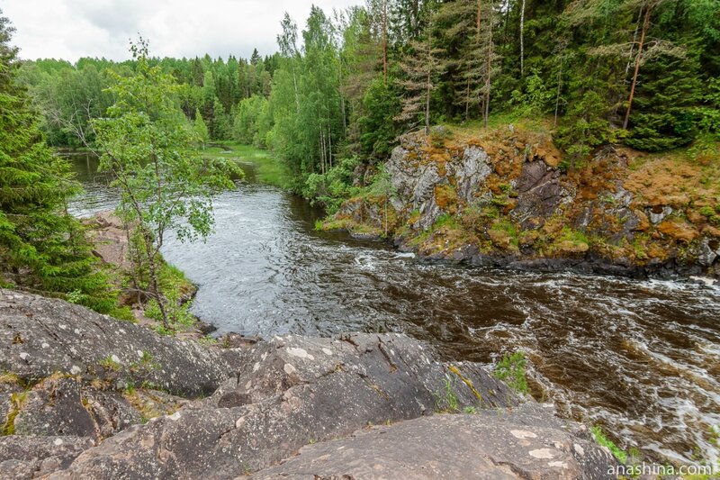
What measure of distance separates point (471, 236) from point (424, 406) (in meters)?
18.4

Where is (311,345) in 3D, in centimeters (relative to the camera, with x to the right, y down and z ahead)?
(-102, 222, 712)

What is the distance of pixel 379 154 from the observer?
3375 centimetres

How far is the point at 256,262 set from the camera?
78.5ft

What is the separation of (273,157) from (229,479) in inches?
2087

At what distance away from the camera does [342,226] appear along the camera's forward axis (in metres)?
31.0

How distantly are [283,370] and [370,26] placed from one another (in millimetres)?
37760

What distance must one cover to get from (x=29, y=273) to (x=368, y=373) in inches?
405

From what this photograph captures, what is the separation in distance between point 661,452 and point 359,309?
12.0m

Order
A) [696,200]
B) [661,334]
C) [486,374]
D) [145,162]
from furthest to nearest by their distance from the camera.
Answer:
[696,200] > [661,334] > [145,162] > [486,374]

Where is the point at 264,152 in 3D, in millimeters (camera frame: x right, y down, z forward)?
(-22352, -20358, 78812)

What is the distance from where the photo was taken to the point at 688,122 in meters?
21.4

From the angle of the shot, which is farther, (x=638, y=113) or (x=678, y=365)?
(x=638, y=113)

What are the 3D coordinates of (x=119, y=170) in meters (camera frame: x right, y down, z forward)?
(-6.83, -1.97, 9.59)

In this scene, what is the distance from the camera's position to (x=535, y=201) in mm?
23688

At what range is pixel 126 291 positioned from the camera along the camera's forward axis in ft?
55.4

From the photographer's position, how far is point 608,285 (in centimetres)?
1895

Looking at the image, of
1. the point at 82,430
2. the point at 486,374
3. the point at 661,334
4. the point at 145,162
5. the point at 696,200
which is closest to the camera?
the point at 82,430

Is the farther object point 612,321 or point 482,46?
point 482,46

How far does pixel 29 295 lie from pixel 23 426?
8.78 feet

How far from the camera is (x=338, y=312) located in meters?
17.4

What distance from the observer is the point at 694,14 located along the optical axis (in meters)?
22.5
